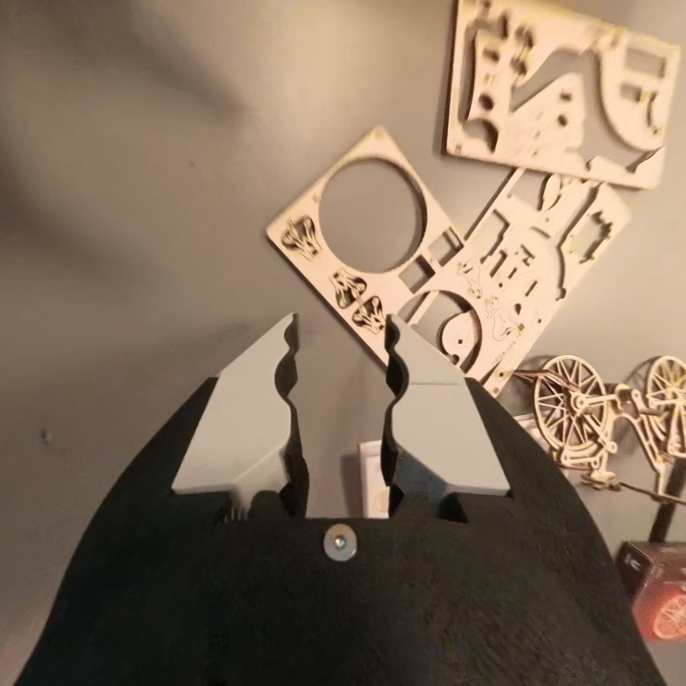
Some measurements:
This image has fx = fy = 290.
The distance of the surface at 336,73 from the surface at 152,139 is about 11 cm.
The distance between the lens and the surface at 152,139 is 15 cm.
The scene depth at the surface at 336,73 is 16 cm.
As far as I can tell, the surface at 282,440 is 7 cm from the camera.
The range from the camera to the surface at 216,441 is 7 cm.
